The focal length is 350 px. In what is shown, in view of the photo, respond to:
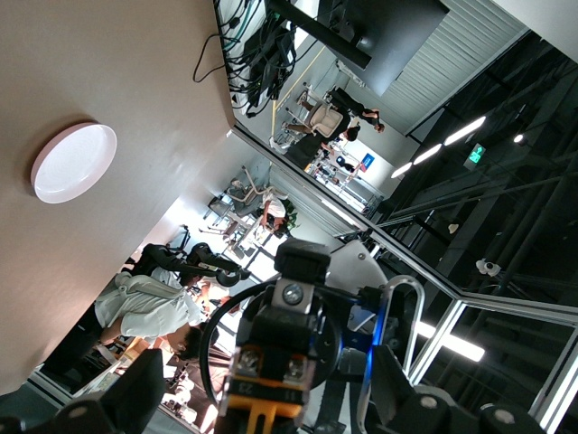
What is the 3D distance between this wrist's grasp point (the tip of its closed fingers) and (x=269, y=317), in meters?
0.016

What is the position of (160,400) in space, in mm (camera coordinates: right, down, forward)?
(-55, 75, 146)

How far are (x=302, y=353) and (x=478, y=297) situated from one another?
1302 mm

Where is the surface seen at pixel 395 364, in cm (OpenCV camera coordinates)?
(3.8, 5.3, 12.9)

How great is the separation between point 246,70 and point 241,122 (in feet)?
0.951

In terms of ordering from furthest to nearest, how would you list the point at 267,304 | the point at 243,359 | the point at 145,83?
1. the point at 145,83
2. the point at 267,304
3. the point at 243,359

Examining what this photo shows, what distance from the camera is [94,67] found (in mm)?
584

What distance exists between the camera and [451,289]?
1.319 meters

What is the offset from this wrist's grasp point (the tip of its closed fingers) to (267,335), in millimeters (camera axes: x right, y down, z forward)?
(-1, -8, 1)

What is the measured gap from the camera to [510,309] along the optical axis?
1.099 m

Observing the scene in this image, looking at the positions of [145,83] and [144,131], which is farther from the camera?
[144,131]

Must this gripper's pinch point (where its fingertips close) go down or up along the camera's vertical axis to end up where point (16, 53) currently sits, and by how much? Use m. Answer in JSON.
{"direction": "up", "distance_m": 0.280}

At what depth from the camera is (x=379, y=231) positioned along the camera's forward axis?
1302 mm

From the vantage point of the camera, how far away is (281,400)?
0.153m

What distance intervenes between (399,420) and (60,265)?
1.044 meters

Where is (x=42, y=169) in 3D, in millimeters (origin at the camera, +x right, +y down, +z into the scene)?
(-434, -90, 605)

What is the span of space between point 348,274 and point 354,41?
3.077ft

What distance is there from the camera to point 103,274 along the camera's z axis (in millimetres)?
1232

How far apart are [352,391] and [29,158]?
0.632m

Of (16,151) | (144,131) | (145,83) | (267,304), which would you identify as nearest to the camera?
(267,304)

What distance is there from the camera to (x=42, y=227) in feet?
2.432

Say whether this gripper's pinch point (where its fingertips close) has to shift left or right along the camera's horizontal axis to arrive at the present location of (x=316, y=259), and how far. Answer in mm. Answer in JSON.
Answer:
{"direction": "right", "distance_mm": 24}

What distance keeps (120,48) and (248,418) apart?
661 millimetres

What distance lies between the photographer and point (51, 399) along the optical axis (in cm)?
115.2

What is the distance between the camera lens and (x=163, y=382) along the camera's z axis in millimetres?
150

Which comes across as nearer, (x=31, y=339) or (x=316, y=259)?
(x=316, y=259)

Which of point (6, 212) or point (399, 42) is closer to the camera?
point (6, 212)
